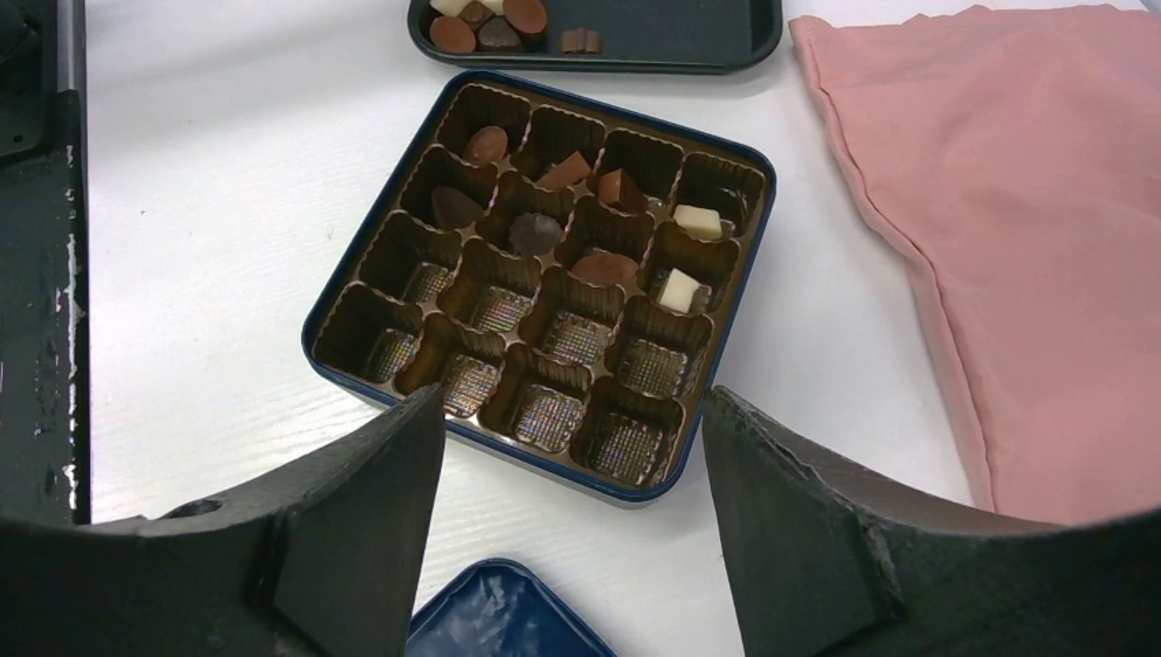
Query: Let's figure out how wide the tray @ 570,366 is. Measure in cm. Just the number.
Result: 18.2
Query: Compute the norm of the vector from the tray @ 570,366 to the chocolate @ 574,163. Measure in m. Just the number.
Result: 0.126
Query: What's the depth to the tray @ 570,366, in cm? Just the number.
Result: 27.3
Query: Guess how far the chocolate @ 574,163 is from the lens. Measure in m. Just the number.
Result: 0.334
